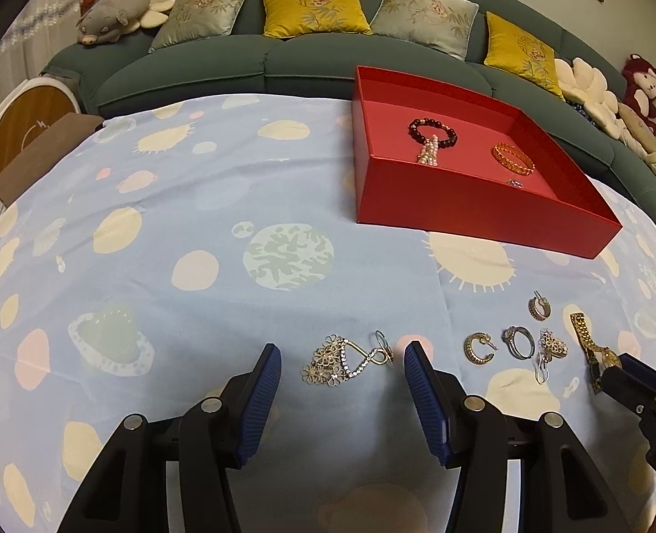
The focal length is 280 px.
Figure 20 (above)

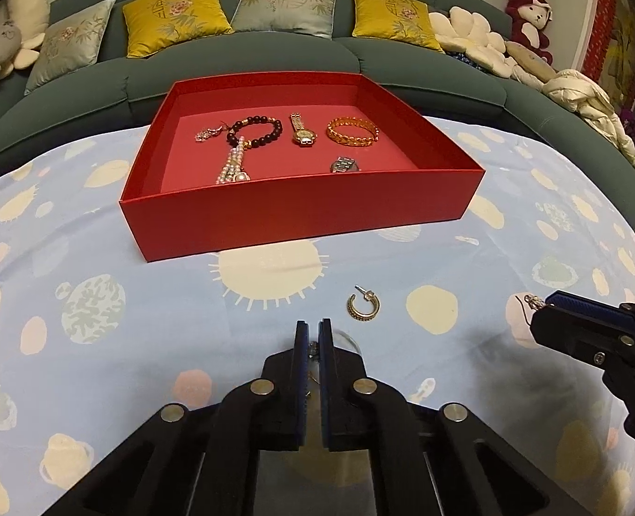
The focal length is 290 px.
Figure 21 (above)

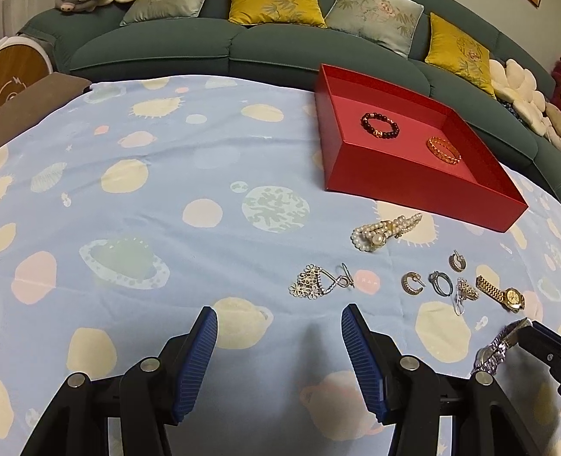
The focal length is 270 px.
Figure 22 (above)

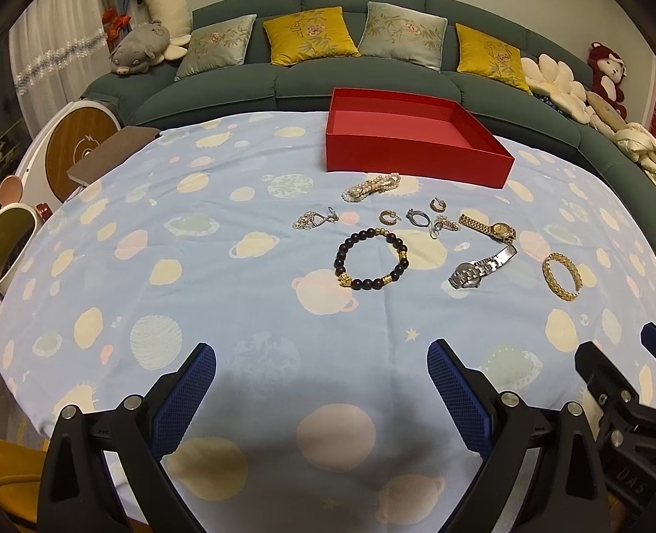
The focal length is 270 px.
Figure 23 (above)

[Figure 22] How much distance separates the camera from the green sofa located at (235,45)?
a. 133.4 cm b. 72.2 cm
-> b
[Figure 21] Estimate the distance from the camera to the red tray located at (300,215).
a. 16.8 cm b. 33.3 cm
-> a
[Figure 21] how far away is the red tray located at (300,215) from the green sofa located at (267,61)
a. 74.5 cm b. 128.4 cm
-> a
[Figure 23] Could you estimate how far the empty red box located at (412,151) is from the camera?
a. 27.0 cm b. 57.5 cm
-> a
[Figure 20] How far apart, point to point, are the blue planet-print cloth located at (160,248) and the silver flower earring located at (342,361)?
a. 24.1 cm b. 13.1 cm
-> b
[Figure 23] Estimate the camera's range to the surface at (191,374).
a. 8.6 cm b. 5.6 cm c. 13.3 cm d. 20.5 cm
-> a
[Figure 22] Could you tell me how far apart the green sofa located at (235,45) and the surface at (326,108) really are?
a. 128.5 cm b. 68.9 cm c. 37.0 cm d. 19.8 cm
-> b
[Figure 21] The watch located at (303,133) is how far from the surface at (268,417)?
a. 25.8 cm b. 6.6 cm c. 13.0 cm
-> a
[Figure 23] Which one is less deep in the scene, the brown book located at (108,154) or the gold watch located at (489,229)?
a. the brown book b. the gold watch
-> b
